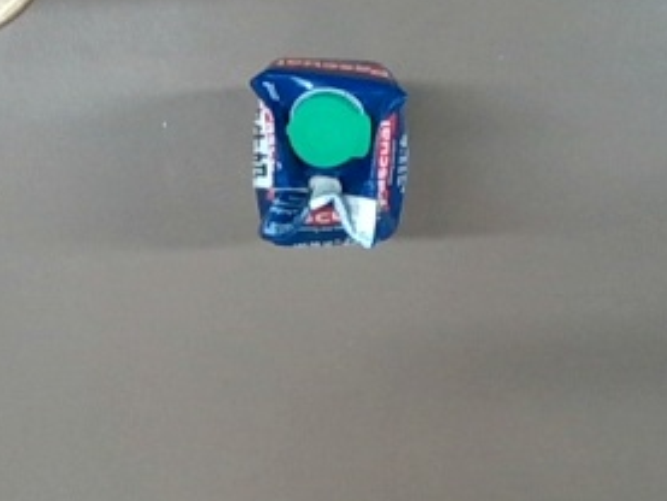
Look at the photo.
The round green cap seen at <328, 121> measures 3.5cm across.
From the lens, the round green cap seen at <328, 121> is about 39.3cm away.
